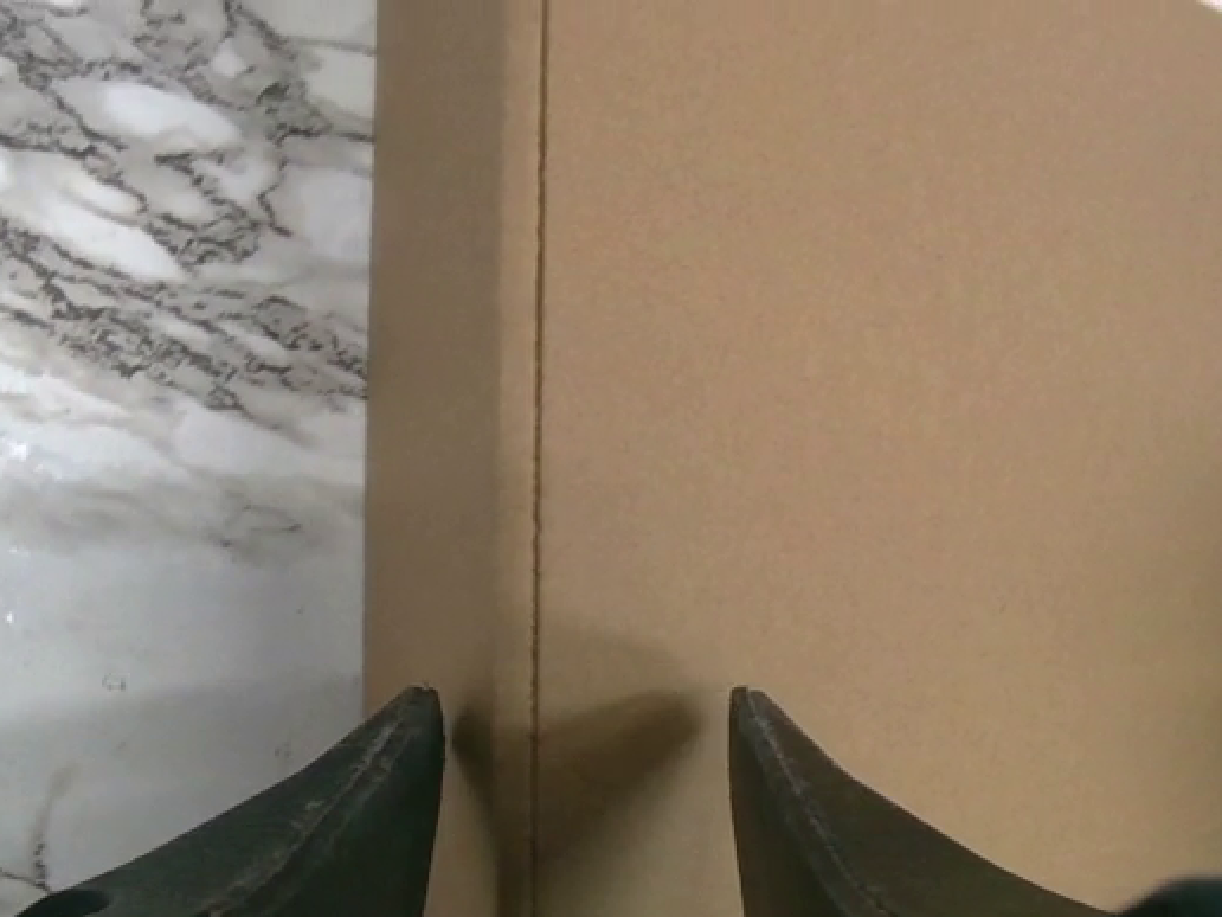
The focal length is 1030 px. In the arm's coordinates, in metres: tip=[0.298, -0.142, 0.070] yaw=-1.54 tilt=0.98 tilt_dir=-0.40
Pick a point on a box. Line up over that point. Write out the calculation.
Box: at (884, 295)
Where the gripper would land: (582, 710)
Gap right in the picture: about 0.054 m
Gap up in the picture: about 0.066 m
Picture right, in the arm's axes = (cos(yaw), sin(yaw)) = (cos(-1.54), sin(-1.54)) = (0.031, -1.000)
Picture up, in the arm's axes = (-sin(yaw), cos(yaw)) = (1.000, 0.031)
Move = gap right * picture right + gap up * picture up = 0.054 * (0.031, -1.000) + 0.066 * (1.000, 0.031) = (0.068, -0.052) m
New position = tip + move = (0.298, -0.142) + (0.068, -0.052) = (0.366, -0.194) m
Distance to move = sqrt(0.068^2 + (-0.052)^2) = 0.086 m
Already lined up (within 0.02 m)? 0.086 >= 0.02, so no
